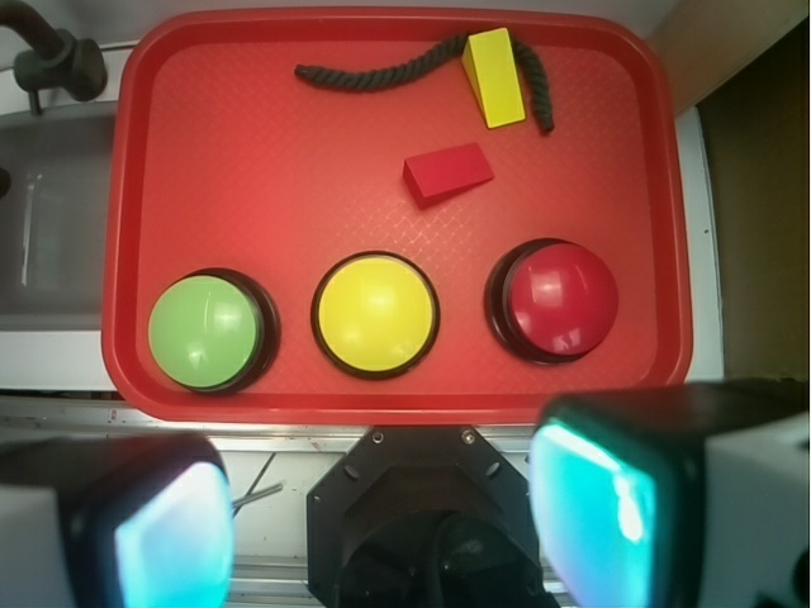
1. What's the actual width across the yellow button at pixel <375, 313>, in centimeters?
The yellow button at pixel <375, 313> measures 7.9 cm across.
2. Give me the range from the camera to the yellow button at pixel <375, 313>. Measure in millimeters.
The yellow button at pixel <375, 313> has a depth from the camera of 256 mm.
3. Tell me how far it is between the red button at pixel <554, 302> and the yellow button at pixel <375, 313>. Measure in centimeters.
Measured in 3D, the distance from the red button at pixel <554, 302> to the yellow button at pixel <375, 313> is 11.0 cm.
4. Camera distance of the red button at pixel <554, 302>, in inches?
From the viewpoint of this photo, the red button at pixel <554, 302> is 10.1 in away.
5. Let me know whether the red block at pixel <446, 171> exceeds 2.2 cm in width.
Yes
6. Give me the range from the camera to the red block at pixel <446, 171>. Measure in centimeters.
Measured from the camera, the red block at pixel <446, 171> is 28.2 cm away.
